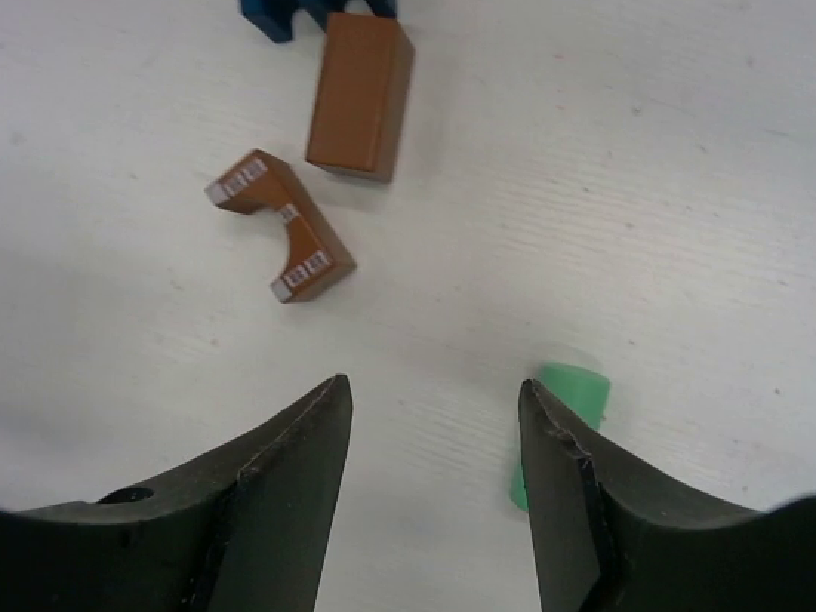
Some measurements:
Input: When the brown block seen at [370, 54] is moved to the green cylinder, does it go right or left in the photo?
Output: right
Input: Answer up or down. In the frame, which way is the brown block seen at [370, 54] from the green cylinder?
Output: up
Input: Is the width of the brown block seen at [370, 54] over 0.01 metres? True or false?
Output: True.
